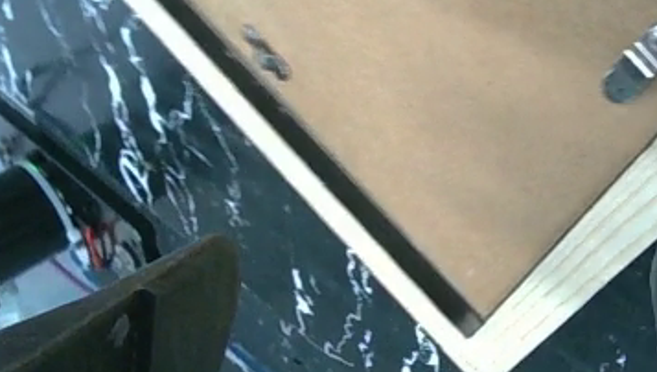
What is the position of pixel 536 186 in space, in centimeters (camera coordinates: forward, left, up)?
(20.0, -5.4, 0.0)

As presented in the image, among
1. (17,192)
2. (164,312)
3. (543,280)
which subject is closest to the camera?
(164,312)

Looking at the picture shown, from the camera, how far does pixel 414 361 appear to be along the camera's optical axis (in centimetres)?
31.4

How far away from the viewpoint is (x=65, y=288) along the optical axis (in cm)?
64.2

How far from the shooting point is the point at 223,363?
0.490 m

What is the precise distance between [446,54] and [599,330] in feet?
0.299

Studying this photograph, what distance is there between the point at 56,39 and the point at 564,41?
0.326 metres

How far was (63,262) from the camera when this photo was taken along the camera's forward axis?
634 millimetres

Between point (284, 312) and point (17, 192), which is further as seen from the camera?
point (17, 192)

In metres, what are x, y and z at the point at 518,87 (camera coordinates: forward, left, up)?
(0.188, -0.046, 0.024)

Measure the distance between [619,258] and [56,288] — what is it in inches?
21.45

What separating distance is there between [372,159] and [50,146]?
0.336 metres

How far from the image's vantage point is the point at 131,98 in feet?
1.302

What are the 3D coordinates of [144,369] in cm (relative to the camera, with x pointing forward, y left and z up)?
(11.7, 2.5, -2.5)

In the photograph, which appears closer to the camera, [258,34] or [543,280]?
[543,280]

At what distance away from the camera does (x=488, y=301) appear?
0.240 meters

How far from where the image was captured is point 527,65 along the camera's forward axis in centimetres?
18.1

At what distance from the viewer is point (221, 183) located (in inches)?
14.48

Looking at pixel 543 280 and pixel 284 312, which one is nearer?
pixel 543 280

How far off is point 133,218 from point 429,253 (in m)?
0.268

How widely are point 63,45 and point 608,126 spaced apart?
1.071 ft

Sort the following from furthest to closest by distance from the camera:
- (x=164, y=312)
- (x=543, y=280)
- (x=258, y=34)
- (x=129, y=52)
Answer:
1. (x=129, y=52)
2. (x=258, y=34)
3. (x=543, y=280)
4. (x=164, y=312)

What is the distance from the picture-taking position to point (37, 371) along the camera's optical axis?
0.303 feet
